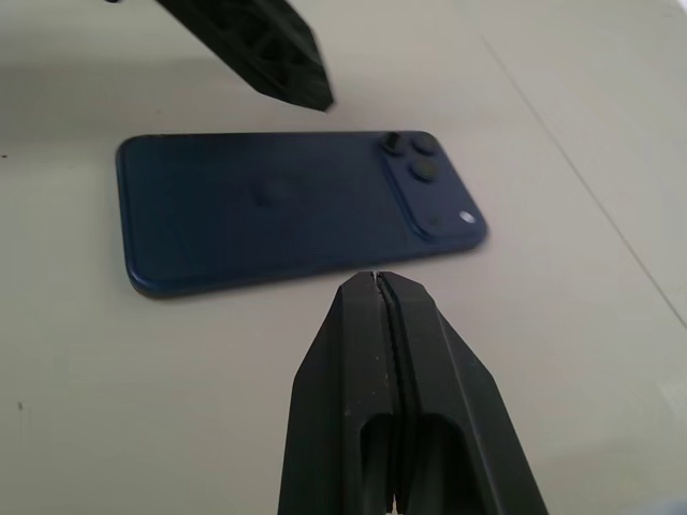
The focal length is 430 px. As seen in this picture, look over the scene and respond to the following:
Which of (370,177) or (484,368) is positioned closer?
(484,368)

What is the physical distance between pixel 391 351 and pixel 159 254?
0.372 feet

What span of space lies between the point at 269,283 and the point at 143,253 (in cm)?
4.8

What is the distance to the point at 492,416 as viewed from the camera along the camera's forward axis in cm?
6.1

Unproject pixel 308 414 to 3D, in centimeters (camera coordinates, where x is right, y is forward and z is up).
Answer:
(-0.4, 6.1, -2.3)

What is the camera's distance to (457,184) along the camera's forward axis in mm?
221

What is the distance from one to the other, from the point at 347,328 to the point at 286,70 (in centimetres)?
12.4

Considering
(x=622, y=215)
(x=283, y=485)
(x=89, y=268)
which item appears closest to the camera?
(x=283, y=485)

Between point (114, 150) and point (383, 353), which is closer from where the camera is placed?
point (383, 353)

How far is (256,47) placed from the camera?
5.89 inches

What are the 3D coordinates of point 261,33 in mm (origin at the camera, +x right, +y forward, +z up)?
(-27, 146, 78)

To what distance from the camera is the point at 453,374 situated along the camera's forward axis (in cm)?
6.4

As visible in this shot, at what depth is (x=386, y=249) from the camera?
7.32 inches

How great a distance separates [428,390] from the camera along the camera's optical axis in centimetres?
6.0

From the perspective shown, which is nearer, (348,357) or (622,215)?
(348,357)

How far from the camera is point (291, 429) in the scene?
0.062 m

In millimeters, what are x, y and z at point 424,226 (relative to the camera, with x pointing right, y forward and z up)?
(40, 195, 14)

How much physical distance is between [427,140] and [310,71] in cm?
8.9

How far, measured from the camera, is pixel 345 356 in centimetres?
6.4

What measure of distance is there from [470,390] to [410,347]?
11 mm

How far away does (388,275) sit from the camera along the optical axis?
0.088m

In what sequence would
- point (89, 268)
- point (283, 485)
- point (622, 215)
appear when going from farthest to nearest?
1. point (622, 215)
2. point (89, 268)
3. point (283, 485)

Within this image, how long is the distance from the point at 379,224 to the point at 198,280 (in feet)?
0.270
